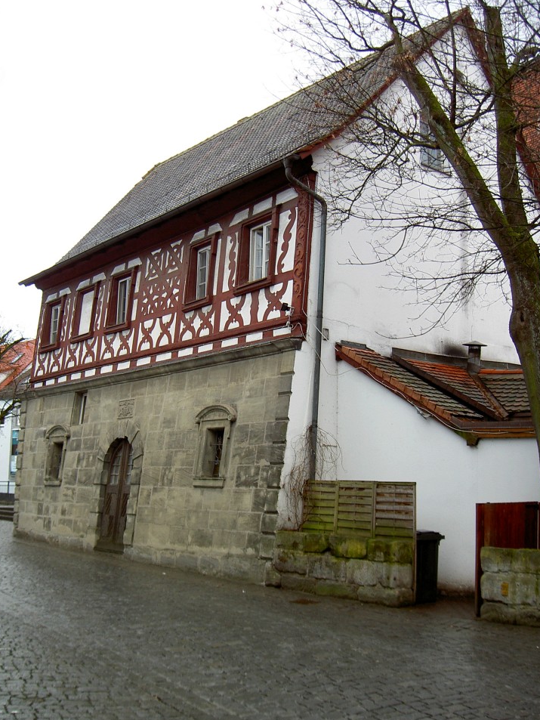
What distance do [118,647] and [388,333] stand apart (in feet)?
26.1

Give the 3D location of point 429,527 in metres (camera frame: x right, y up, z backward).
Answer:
(2.22, -2.33, -11.18)

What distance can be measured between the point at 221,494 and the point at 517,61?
26.0 ft

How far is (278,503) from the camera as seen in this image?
39.4ft

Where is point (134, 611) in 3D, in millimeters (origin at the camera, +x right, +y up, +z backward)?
(-1554, -2890, -9216)

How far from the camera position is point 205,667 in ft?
21.5

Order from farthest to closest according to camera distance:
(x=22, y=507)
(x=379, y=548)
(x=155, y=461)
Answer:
(x=22, y=507), (x=155, y=461), (x=379, y=548)

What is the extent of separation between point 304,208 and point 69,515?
9.27 metres

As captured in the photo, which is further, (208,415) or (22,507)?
(22,507)

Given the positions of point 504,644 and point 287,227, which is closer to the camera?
point 504,644

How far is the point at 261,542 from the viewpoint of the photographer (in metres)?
12.1

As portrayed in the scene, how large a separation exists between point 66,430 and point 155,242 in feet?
16.8

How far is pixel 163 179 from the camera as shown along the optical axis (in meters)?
20.7

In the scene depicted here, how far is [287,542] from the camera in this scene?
37.7 ft

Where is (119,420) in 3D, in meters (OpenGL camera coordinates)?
(-3.13, -1.26, -16.72)

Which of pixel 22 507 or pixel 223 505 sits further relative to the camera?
pixel 22 507

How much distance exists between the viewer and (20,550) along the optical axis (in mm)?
16551

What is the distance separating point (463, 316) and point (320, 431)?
4.11 metres

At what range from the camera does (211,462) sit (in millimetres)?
14001

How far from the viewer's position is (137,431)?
52.6 feet

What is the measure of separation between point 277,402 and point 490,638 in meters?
5.48

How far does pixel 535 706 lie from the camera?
18.3 ft

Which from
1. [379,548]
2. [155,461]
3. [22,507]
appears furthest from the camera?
[22,507]
